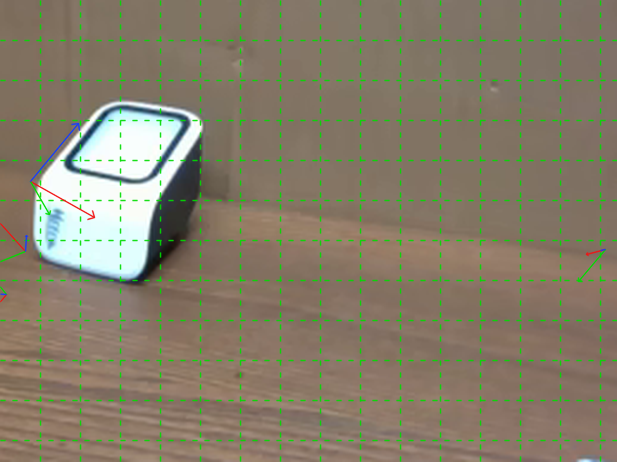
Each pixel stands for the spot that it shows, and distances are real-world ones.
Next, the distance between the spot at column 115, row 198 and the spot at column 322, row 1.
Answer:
About 222 millimetres.
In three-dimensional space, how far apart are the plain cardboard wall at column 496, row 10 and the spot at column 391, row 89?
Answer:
Roughly 90 millimetres in a straight line.
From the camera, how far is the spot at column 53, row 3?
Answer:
I'd say 623 millimetres.
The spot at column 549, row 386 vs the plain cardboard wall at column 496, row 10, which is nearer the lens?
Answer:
It's the spot at column 549, row 386.
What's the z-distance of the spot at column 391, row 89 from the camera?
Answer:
Its depth is about 603 millimetres.
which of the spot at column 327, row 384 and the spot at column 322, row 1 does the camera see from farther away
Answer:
Looks like the spot at column 322, row 1.
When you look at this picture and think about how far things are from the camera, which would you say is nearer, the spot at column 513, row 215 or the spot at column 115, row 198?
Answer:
The spot at column 115, row 198 is closest.
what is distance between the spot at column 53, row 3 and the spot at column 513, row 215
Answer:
Around 409 millimetres, point to point.
